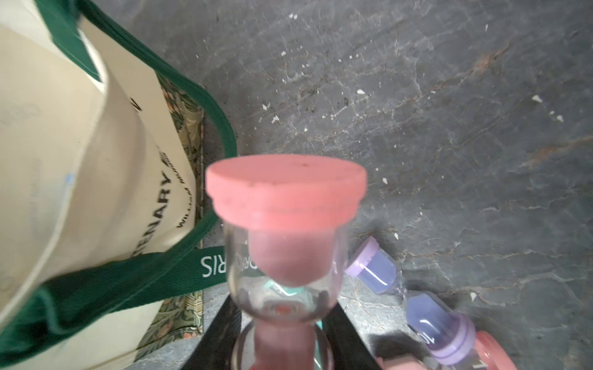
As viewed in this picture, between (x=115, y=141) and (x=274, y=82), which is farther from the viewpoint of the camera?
(x=274, y=82)

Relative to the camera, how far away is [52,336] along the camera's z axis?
9.7cm

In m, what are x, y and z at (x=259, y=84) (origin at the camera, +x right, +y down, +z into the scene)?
(-0.040, -0.136, 0.300)

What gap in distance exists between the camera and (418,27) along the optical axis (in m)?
0.243

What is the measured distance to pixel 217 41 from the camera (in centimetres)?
33.3

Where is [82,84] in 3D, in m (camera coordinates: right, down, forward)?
(-0.253, -0.118, 0.257)

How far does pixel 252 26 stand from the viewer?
316 millimetres

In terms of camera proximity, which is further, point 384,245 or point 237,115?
point 237,115

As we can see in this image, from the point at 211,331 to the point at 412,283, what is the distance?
0.214 m

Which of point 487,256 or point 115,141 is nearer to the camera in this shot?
point 115,141

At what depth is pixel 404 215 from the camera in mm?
223

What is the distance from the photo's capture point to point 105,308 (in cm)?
11.7

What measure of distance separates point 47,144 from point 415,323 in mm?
419

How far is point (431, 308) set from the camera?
0.183 meters

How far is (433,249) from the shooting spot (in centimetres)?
21.1

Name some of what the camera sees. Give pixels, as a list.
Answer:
- pink hourglass (285,198)

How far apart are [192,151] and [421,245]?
1.000 feet

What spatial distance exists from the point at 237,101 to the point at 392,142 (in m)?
0.218
